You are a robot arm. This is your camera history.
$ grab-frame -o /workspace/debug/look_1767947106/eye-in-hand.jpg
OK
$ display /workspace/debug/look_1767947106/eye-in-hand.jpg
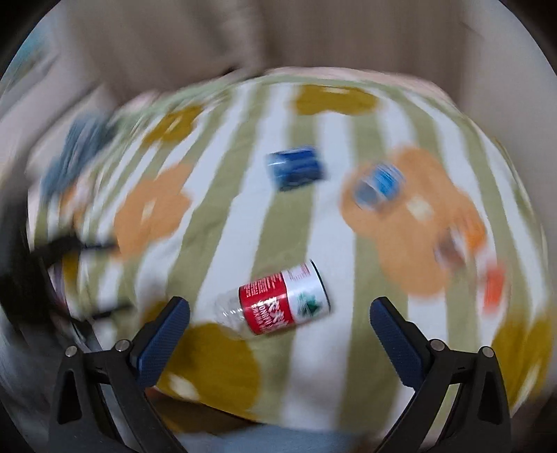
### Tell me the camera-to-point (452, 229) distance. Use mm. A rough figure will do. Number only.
257

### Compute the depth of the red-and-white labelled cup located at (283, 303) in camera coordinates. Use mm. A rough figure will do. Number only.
210

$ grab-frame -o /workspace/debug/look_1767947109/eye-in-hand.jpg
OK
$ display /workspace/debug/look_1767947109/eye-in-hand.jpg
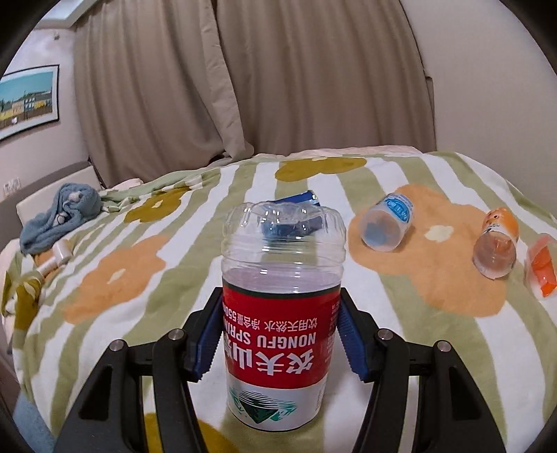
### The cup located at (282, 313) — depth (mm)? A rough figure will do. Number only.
83

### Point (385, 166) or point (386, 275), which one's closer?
point (386, 275)

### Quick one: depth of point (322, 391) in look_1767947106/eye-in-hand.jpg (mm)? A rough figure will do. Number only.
205

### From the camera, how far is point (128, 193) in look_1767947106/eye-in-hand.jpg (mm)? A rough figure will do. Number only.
475

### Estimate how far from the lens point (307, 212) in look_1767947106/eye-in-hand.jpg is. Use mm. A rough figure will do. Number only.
337

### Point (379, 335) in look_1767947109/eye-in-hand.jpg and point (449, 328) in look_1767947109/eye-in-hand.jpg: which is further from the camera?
point (449, 328) in look_1767947109/eye-in-hand.jpg

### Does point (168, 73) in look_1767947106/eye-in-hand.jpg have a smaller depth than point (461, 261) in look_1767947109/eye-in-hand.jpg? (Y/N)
N

